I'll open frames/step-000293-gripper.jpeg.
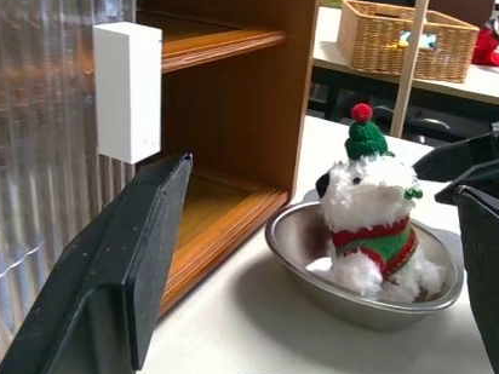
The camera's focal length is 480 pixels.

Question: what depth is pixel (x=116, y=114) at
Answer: 21.8 cm

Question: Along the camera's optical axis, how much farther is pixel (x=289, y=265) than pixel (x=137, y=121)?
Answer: 13.1 cm

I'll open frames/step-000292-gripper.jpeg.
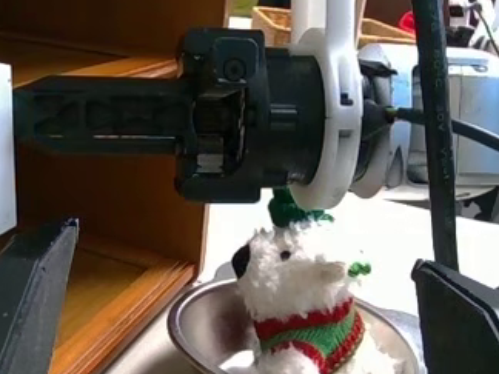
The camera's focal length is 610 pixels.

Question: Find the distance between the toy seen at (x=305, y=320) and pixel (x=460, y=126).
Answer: 14.5 cm

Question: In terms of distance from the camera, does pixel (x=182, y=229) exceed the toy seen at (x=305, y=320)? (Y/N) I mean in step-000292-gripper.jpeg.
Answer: Y

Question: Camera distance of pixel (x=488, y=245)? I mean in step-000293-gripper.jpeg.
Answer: 9.1 cm

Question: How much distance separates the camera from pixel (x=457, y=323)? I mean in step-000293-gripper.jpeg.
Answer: 35.6 cm

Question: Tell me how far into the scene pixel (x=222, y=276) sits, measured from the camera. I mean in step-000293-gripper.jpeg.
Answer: 39.0 cm

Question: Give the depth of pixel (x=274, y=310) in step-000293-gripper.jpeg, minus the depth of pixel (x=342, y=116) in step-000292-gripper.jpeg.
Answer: 15.1 cm

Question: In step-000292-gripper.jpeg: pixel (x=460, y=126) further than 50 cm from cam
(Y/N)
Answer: N

